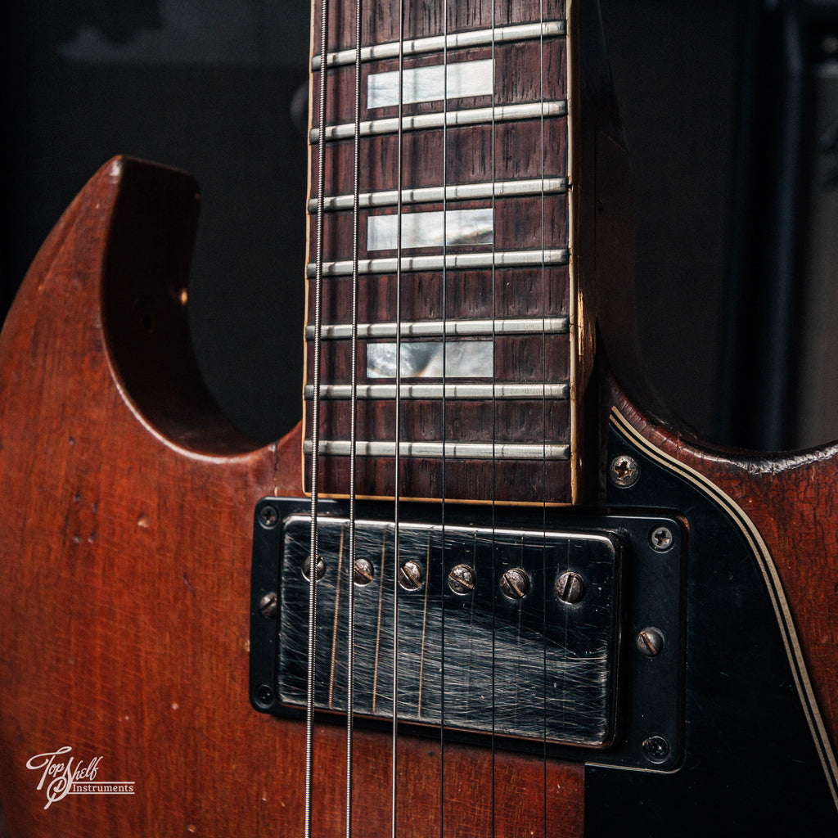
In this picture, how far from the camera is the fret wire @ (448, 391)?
0.271 metres

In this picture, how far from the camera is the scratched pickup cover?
0.266 metres

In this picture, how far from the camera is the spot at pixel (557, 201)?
0.265 metres

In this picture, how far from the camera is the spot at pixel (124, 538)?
0.299 metres

